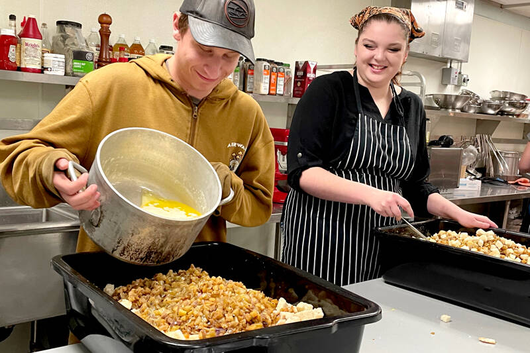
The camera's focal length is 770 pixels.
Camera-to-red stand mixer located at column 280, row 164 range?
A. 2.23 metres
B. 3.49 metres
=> B
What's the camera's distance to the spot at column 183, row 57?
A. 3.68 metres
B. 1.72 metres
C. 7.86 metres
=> B
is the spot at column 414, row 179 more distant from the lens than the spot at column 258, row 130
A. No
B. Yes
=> B
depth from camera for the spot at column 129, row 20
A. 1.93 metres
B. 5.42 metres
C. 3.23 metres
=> C
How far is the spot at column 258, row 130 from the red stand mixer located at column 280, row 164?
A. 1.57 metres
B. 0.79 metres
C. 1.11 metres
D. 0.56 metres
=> A
